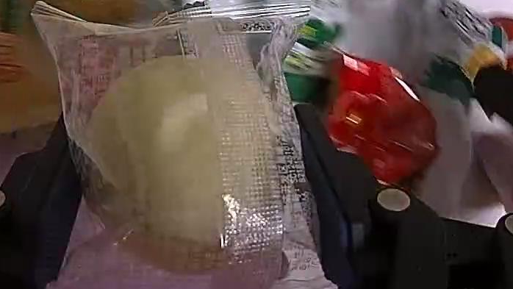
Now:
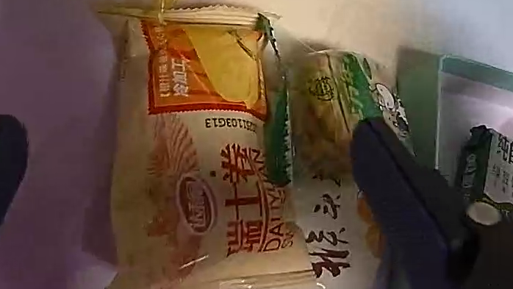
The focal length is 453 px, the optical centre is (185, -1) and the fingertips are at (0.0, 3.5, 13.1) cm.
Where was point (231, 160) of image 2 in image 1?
out of view
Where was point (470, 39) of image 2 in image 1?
out of view
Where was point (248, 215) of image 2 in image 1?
out of view
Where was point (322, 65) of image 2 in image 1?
out of view
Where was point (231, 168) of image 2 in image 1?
out of view
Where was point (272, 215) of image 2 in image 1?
[0, 53]
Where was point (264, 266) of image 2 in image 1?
[15, 95]
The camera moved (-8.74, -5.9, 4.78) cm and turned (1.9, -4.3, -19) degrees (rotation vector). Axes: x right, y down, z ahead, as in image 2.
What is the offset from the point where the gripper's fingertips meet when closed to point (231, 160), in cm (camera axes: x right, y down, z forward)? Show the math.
In image 1: out of view, so can't triangulate
Depth by eye ≈ 12.4 cm
Right of the camera ≈ 1.3 cm
Down from the camera ≈ 4.6 cm
Offset = (right, down, depth) - fingertips = (1.3, 4.6, 12.4) - (0.0, 3.5, 13.1) = (1.3, 1.1, -0.7) cm
Between the fingers? yes
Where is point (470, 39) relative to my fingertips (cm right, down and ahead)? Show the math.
In image 1: out of view, so can't triangulate
Depth by eye ≈ 23.5 cm
Right of the camera ≈ 17.3 cm
Down from the camera ≈ 2.4 cm
Offset = (right, down, depth) - fingertips = (17.3, 2.4, 23.5) - (0.0, 3.5, 13.1) = (17.3, -1.1, 10.4) cm
Between the fingers? no
